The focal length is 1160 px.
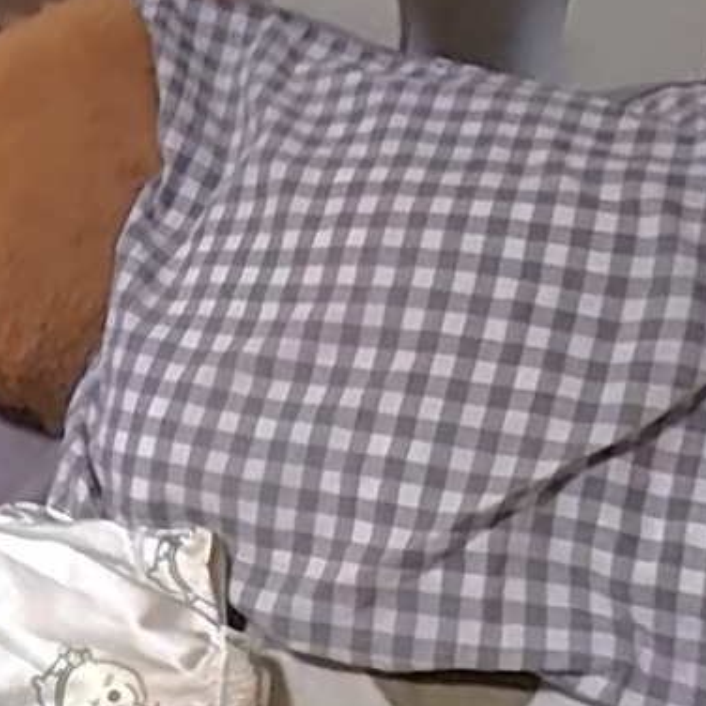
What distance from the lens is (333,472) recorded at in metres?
0.573

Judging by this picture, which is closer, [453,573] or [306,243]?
[453,573]

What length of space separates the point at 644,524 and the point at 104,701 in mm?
273

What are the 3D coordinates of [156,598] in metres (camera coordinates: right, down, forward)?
(-0.097, 0.121, 0.562)

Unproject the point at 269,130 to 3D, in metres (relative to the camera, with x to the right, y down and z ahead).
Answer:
(-0.050, -0.128, 0.688)

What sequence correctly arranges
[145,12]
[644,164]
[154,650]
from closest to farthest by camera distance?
[154,650] → [644,164] → [145,12]

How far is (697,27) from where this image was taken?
810 mm

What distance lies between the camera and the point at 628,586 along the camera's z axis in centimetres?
53.7

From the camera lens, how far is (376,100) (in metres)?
0.693

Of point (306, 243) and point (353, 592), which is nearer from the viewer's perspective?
point (353, 592)

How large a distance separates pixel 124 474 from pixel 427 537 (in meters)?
0.165

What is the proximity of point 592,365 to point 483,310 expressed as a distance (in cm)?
5.8

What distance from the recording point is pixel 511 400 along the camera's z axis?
1.844ft

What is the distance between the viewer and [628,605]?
536mm

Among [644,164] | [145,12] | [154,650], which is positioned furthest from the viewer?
[145,12]

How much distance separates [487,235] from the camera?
599mm

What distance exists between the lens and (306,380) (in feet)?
1.948

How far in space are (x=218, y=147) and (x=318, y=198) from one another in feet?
0.370

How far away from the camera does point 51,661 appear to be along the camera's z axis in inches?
22.14

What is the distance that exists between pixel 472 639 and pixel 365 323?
16.5 centimetres

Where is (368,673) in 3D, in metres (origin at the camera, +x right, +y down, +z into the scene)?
(0.008, 0.156, 0.559)

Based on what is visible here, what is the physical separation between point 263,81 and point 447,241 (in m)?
0.192

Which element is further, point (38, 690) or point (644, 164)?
point (644, 164)
